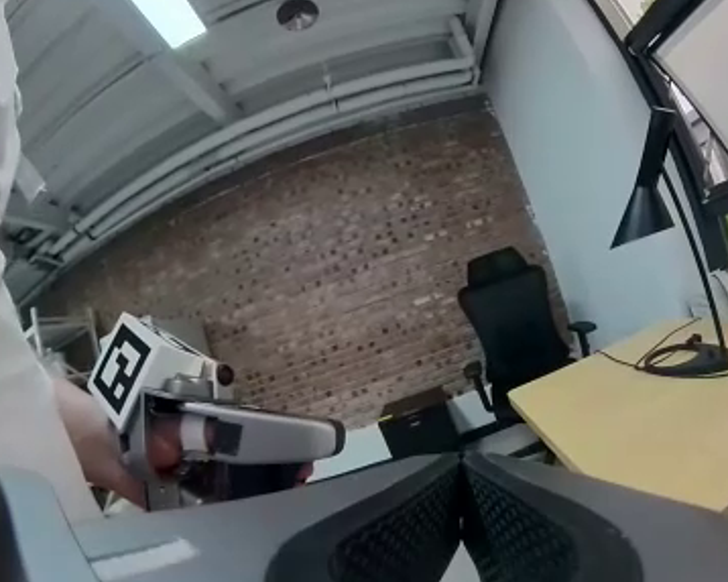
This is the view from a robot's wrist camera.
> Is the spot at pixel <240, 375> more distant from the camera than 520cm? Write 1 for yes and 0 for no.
0
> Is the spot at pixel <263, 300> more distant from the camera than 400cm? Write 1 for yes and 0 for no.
0
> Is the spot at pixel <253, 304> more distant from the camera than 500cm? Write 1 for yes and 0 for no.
0
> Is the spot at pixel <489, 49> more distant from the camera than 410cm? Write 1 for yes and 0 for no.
0
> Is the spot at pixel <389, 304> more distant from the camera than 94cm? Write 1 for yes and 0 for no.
1
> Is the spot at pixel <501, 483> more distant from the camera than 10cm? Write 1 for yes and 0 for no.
0
